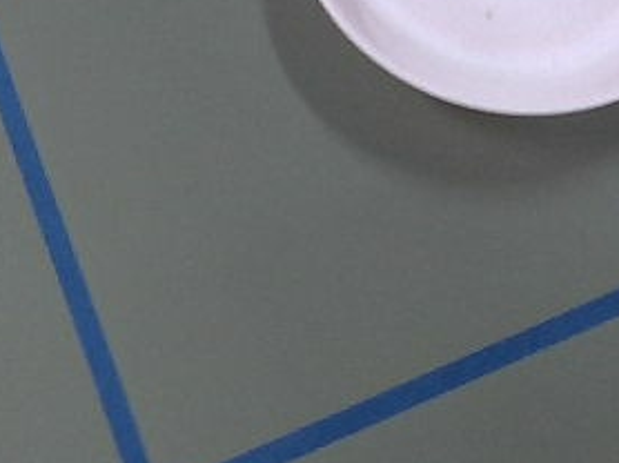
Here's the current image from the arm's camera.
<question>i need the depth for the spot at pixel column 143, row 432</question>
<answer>0.407 m.</answer>
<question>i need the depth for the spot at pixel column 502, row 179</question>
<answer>0.437 m.</answer>
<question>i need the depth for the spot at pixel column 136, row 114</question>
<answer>0.435 m.</answer>
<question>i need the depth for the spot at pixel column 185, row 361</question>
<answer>0.413 m.</answer>
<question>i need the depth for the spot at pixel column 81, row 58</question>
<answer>0.440 m.</answer>
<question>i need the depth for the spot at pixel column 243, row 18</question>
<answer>0.448 m.</answer>
